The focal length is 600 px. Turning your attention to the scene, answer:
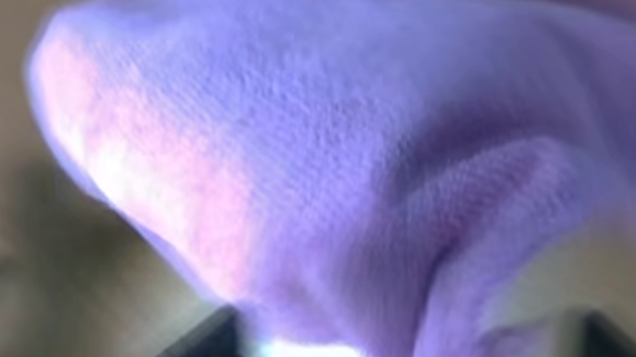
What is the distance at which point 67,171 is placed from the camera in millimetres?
463

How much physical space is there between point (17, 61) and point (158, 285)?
20.7 centimetres

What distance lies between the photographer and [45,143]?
47.2 cm

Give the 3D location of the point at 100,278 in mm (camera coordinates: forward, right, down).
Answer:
(452, -149, 69)

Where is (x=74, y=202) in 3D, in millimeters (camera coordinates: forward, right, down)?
(461, -171, 16)

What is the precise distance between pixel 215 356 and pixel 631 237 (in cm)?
28.2

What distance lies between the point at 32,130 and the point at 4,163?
0.036m

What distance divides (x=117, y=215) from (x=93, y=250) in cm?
3.3

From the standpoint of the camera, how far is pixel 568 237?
1.015 ft

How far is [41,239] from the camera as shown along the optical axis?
0.475 m

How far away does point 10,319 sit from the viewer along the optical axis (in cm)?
48.9

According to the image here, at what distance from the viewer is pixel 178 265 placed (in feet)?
1.387

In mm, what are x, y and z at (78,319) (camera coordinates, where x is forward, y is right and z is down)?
(461, -166, 98)

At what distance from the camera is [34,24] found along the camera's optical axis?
1.567 feet

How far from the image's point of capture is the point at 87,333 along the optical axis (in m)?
0.457

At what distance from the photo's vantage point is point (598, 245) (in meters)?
0.307
